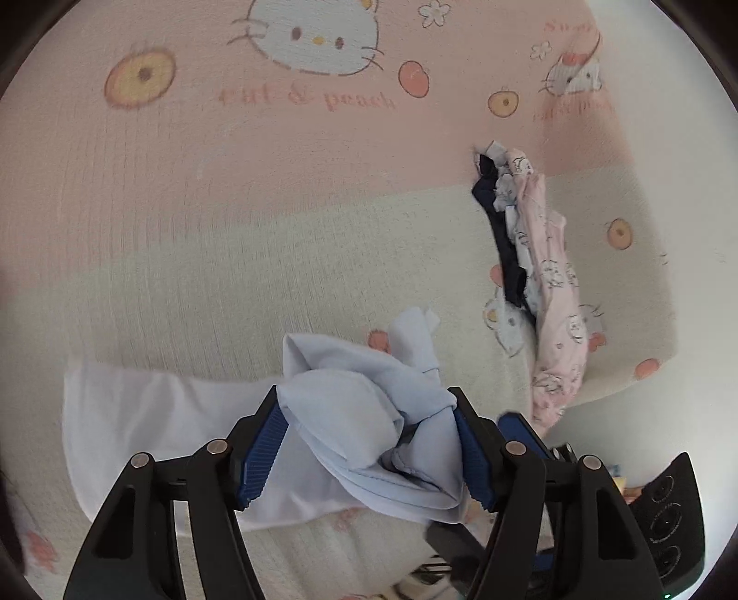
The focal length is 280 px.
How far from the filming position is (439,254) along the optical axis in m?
0.300

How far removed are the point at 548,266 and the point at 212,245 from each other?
1.310ft

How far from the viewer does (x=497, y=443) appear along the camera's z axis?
0.249 feet

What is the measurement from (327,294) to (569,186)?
1.793 feet

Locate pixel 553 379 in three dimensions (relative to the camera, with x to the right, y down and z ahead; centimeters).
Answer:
(25.9, 9.3, 32.0)

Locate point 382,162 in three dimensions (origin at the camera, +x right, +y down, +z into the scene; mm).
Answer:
(20, -165, 283)

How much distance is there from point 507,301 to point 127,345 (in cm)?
40.4

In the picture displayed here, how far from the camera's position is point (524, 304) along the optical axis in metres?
0.343

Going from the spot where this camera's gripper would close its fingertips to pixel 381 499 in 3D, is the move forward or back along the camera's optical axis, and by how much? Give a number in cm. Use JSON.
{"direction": "back", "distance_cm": 3.5}

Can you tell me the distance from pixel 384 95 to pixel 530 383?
438mm

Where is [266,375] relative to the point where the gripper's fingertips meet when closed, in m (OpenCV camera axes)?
(-0.069, 0.010, 0.061)

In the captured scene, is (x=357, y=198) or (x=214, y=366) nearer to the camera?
(x=214, y=366)

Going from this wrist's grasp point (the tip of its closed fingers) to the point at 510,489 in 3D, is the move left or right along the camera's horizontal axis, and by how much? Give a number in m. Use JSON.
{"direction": "right", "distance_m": 0.039}

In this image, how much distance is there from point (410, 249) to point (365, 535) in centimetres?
28.1

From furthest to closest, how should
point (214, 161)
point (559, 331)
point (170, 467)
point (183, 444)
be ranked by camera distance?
point (559, 331), point (214, 161), point (183, 444), point (170, 467)

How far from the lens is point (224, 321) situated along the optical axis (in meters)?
0.183

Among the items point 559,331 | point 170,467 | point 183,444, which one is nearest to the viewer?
point 170,467

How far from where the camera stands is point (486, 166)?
1.224ft

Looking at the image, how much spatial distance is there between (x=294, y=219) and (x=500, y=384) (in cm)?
29.6

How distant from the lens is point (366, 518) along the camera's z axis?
20.6cm

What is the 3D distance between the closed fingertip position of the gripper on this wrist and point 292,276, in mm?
118

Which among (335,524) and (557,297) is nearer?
(335,524)

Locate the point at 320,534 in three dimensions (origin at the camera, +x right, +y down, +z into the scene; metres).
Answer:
(-0.037, 0.186, 0.183)

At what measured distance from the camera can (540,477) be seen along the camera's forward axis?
0.056m

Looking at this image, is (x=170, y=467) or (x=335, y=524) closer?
(x=170, y=467)

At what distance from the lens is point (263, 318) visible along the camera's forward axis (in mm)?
198

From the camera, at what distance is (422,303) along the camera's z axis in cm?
27.5
